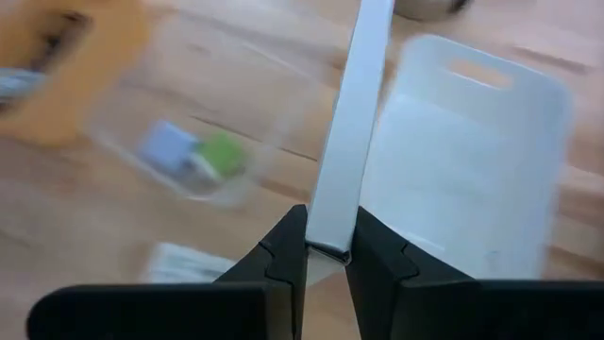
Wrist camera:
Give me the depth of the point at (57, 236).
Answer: 28.5 centimetres.
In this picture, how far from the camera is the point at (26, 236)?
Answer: 28.6 centimetres.
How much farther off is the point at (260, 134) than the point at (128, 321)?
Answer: 29.0 centimetres.
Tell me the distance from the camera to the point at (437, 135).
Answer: 30.2 centimetres.
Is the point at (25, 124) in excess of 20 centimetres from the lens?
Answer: Yes.
